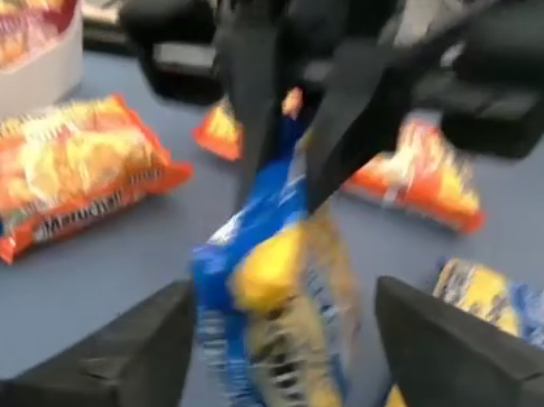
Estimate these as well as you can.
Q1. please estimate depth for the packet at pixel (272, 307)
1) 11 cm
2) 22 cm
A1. 1) 11 cm

